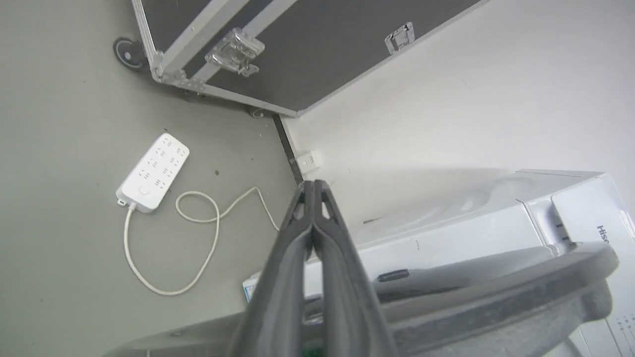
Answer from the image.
pixel (190, 113) depth estimate: 87 cm
depth margin pixel (360, 143) over pixel (492, 150): 27 cm
depth of pixel (425, 74): 102 cm
pixel (79, 23) depth estimate: 64 cm
distance pixel (425, 74) to pixel (190, 113): 95 cm
pixel (545, 122) camera range: 81 cm
pixel (446, 170) depth value: 97 cm
